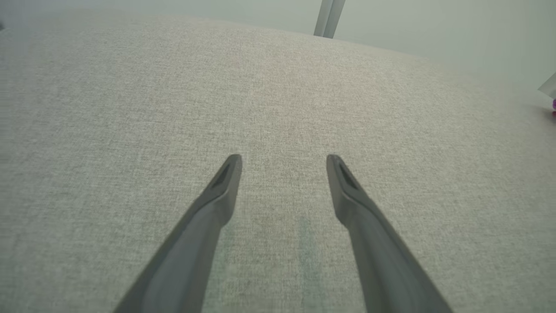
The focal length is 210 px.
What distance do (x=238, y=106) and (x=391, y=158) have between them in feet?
0.463

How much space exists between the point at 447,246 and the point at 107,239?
8.42 inches

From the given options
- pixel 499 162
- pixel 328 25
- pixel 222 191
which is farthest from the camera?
pixel 328 25

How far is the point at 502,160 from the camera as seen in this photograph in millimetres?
205

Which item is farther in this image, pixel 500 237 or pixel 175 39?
pixel 175 39

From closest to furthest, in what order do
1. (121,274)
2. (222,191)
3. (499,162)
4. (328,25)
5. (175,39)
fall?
1. (222,191)
2. (121,274)
3. (499,162)
4. (175,39)
5. (328,25)

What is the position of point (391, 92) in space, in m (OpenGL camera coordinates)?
(0.135, 0.067, -0.250)

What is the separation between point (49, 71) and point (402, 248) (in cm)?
30.3

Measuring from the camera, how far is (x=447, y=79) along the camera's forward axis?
1.046 feet

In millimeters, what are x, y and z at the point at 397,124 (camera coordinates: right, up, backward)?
(120, 25, -210)

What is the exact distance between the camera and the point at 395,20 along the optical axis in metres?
0.651

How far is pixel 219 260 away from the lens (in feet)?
0.380

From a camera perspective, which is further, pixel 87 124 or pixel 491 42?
pixel 491 42

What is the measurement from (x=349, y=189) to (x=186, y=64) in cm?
21.6

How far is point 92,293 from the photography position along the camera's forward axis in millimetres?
98

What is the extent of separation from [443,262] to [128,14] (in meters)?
0.472

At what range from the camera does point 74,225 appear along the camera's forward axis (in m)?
0.112

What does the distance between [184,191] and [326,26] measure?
2.310ft

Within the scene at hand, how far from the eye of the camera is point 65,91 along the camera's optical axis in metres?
0.172

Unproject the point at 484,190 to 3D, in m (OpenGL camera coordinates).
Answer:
(0.179, -0.036, -0.175)

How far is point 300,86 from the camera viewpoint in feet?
0.747

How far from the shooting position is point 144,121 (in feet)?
0.538
